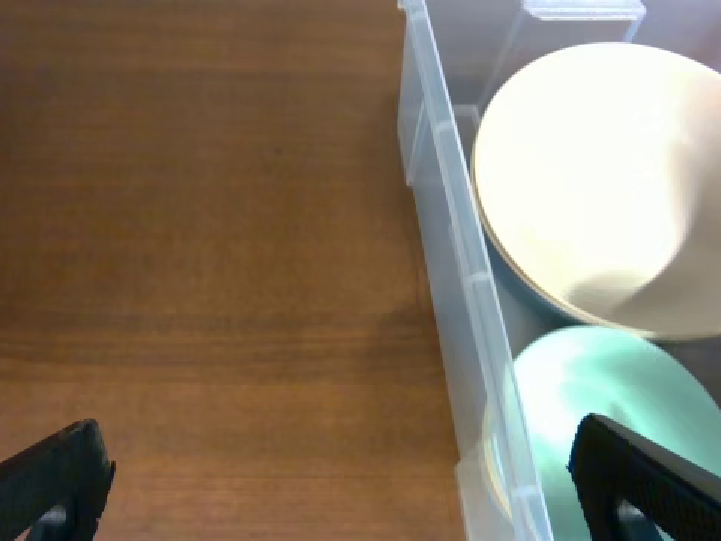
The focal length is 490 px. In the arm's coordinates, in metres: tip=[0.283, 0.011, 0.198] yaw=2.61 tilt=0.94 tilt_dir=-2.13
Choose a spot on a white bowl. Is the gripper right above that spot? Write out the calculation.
White bowl: at (642, 182)
Where the gripper would land: (326, 499)
Offset right in the image: about 0.222 m
Offset up in the image: about 0.208 m
Image right, in the arm's axes = (cos(yaw), sin(yaw)) = (cos(2.61), sin(2.61)) = (-0.862, 0.507)
Image up, in the arm's axes = (-sin(yaw), cos(yaw)) = (-0.507, -0.862)
Move = offset right * image right + offset up * image up = 0.222 * (-0.862, 0.507) + 0.208 * (-0.507, -0.862) = (-0.297, -0.067) m
Goal = tip + move = (0.283, 0.011) + (-0.297, -0.067) = (-0.014, -0.056) m
Length of the move = sqrt((-0.297)^2 + (-0.067)^2) = 0.304 m
Lined up (within 0.02 m)? 0.304 >= 0.02, so no
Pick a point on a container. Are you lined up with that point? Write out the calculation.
Container: at (472, 38)
Where the gripper would land: (326, 499)
Offset right in the image: about 0.098 m
Offset up in the image: about 0.303 m
Image right, in the arm's axes = (cos(yaw), sin(yaw)) = (cos(2.61), sin(2.61)) = (-0.862, 0.507)
Image up, in the arm's axes = (-sin(yaw), cos(yaw)) = (-0.507, -0.862)
Move = offset right * image right + offset up * image up = 0.098 * (-0.862, 0.507) + 0.303 * (-0.507, -0.862) = (-0.238, -0.211) m
Goal = tip + move = (0.283, 0.011) + (-0.238, -0.211) = (0.045, -0.200) m
Length of the move = sqrt((-0.238)^2 + (-0.211)^2) = 0.318 m
Lined up (within 0.02 m)? 0.318 >= 0.02, so no
